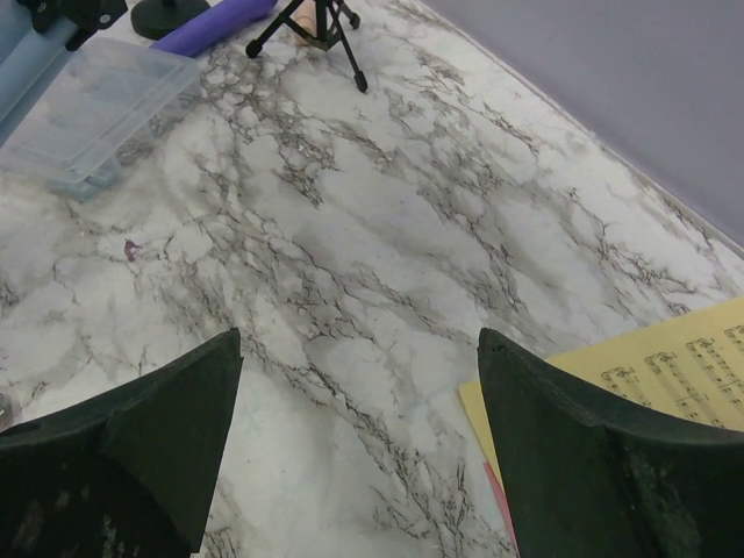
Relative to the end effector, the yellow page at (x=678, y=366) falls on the right.
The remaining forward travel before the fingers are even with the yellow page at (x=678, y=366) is 9.6 centimeters.
